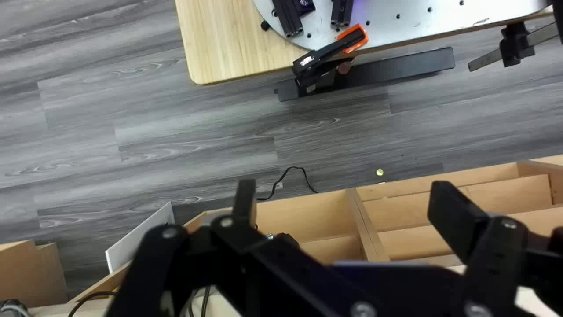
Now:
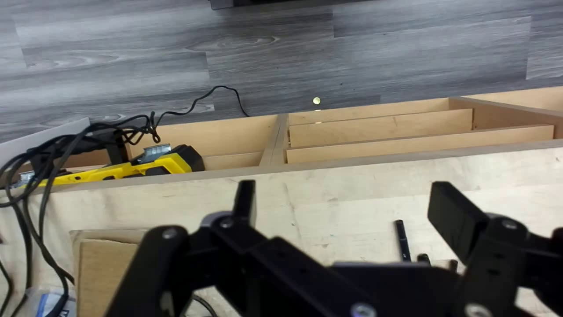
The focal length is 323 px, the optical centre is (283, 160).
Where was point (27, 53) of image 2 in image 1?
[122, 150]
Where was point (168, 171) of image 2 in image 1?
hidden
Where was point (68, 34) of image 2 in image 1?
[156, 131]
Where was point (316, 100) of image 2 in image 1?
[379, 172]
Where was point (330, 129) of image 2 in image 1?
[402, 203]
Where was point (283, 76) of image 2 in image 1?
[345, 152]
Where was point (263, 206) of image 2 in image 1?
hidden
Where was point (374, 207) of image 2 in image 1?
hidden
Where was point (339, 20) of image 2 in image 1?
[394, 98]
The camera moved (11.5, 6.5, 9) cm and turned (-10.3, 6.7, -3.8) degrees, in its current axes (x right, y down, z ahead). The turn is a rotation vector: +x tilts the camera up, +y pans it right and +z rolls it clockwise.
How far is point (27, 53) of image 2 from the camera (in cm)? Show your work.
In image 1: (122, 150)
Lens distortion: small
With the camera's turn undone = (122, 150) rotated by (10.3, -6.7, 3.8) degrees = (70, 75)
Shift in x = 70 - 27 = 43 px
Pixels from centre = 70 - 283 = -213 px
Depth = (focal length * move right - pixels from centre * move ahead) / shift = (323 * 11.5 - (-213) * 9) / 43 = (3714.5 - (-1917)) / 43 = 5631.5 / 43 = 131.0 cm
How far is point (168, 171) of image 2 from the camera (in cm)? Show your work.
In image 1: hidden, so can't triangulate
Depth ≈ 56.6 cm
